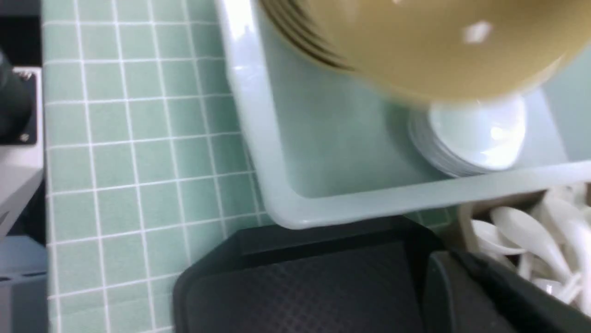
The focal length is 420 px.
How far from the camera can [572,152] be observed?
587 millimetres

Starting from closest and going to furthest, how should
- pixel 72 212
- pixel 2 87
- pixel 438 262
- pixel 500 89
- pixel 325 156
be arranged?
1. pixel 438 262
2. pixel 500 89
3. pixel 2 87
4. pixel 72 212
5. pixel 325 156

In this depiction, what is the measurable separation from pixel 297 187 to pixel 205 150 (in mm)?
110

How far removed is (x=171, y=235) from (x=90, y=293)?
0.087 meters

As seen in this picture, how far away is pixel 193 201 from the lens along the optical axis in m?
0.443

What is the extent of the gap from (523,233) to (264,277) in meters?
0.275

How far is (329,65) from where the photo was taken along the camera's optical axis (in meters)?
0.436

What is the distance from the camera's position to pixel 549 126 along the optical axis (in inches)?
23.90

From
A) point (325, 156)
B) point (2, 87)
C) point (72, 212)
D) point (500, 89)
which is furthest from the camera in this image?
point (325, 156)

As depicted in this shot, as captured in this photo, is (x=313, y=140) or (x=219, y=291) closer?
(x=219, y=291)

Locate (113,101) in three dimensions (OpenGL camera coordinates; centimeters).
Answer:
(-20.5, 7.8, -45.2)

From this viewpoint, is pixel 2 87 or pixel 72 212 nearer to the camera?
pixel 2 87

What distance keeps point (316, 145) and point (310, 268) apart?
0.145 m

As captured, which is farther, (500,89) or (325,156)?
(325,156)

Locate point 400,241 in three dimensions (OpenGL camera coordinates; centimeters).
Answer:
(11.2, -7.9, -48.8)

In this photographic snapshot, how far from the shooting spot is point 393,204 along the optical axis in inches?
13.62

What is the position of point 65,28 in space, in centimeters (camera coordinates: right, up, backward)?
(-26.2, 16.0, -46.2)

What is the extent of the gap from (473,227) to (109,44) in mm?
444

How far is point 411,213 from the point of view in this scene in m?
0.506

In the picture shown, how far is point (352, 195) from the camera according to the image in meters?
0.338

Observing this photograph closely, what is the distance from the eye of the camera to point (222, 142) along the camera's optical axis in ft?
1.546

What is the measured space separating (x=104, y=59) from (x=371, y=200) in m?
0.335

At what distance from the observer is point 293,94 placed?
1.682ft
